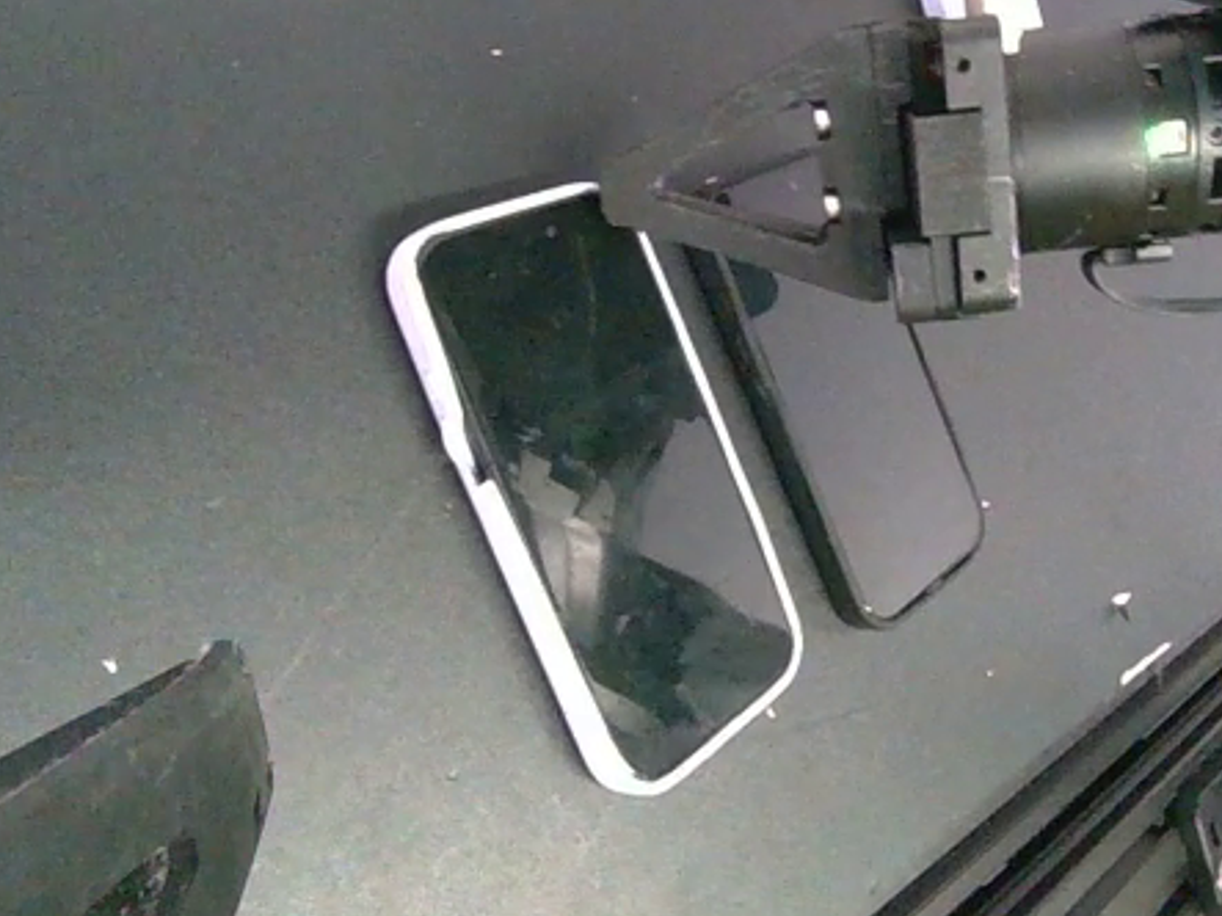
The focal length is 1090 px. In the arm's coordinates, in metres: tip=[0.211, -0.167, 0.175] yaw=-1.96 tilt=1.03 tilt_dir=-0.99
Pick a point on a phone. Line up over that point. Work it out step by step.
Phone: at (575, 409)
Spot straight below the gripper: (186, 720)
Error right in the image ≈ 0.077 m
Error up in the image ≈ 0.077 m
Image right, in the arm's axes = (cos(yaw), sin(yaw)) = (cos(-1.96), sin(-1.96)) = (-0.379, -0.925)
Image up, in the arm's axes = (-sin(yaw), cos(yaw)) = (0.925, -0.379)
Move = error right × image right + error up × image up = 0.077 × (-0.379, -0.925) + 0.077 × (0.925, -0.379) = (0.042, -0.100) m
Goal = tip + move = (0.211, -0.167) + (0.042, -0.100) = (0.253, -0.267) m
Length of the move = √(0.042² + (-0.100)²) = 0.108 m
Lined up to begin with (within 0.02 m)? 0.108 ≥ 0.02, so no
